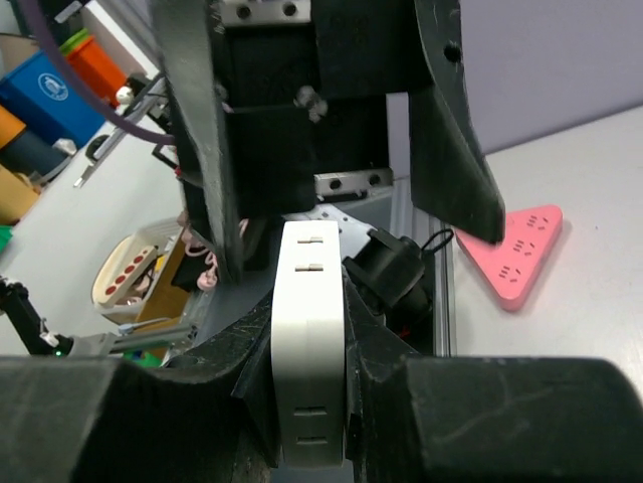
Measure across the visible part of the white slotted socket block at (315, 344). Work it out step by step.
Actual span ≈ 1.6 cm
Edge pixels: (271, 344), (344, 344)
Apparent span = 344 - 271 = 73 px
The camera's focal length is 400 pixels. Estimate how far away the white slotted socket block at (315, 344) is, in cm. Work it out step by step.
Distance = focal length × actual span / apparent span = 400 × 1.6 / 73 = 8.8 cm
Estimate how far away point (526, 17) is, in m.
0.521
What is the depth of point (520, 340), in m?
0.463
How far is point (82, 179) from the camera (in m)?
0.775
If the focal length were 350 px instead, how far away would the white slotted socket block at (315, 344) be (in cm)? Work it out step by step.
Distance = focal length × actual span / apparent span = 350 × 1.6 / 73 = 7.7 cm
